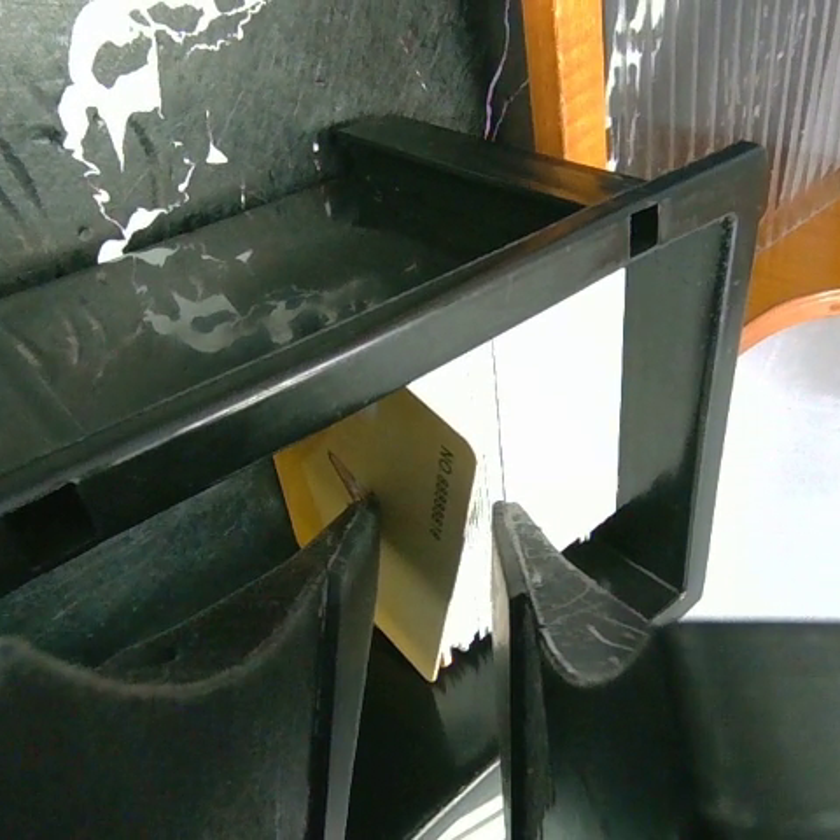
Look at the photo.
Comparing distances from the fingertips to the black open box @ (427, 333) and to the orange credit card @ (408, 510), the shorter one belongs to the orange credit card.
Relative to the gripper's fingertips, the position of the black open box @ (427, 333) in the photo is higher.
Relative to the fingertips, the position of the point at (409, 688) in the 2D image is lower.
